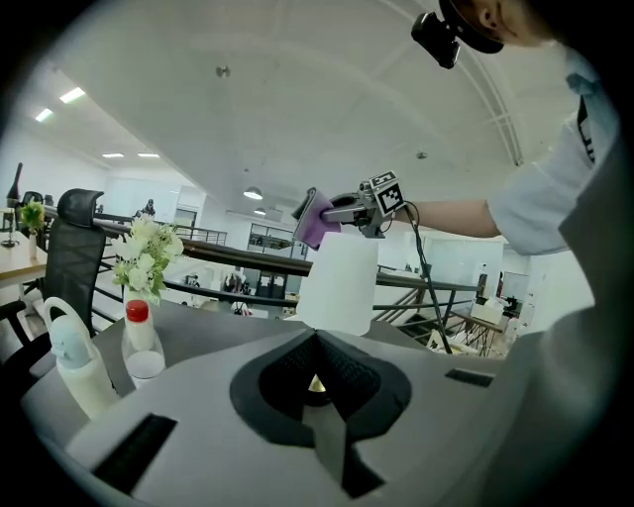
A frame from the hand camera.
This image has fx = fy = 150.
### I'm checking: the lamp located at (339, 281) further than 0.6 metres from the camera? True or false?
false

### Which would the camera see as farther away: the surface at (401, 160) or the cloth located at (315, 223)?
surface at (401, 160)

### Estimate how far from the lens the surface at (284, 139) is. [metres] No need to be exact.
2.82

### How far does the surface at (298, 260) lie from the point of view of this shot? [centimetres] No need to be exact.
73

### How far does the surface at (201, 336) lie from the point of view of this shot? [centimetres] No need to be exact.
36

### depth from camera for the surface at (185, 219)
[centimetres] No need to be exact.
401

